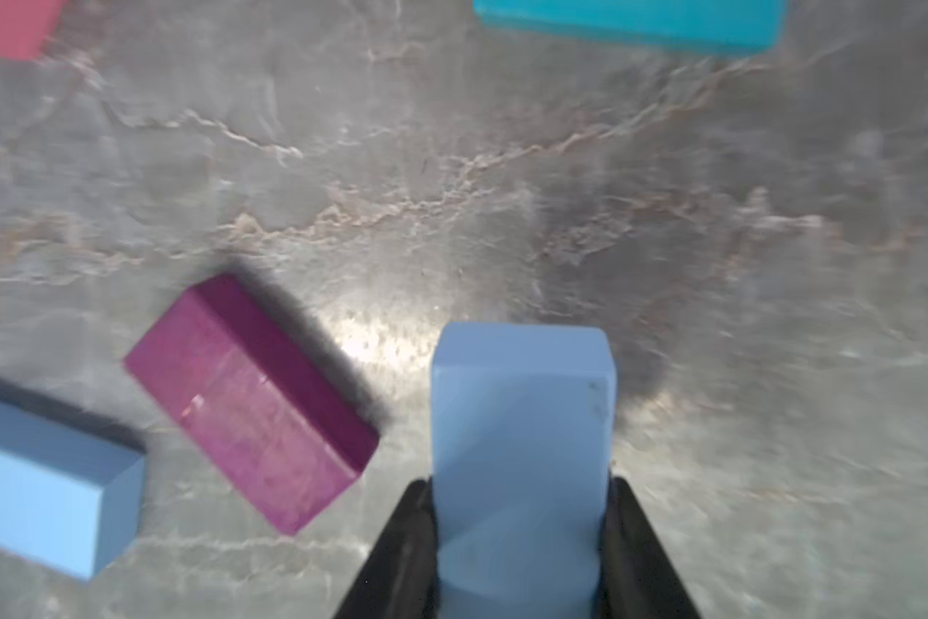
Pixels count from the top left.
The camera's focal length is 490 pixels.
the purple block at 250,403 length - 0.058 meters.
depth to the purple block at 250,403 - 0.118 meters.
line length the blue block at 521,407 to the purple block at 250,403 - 0.078 meters.
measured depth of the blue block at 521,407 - 0.076 meters.
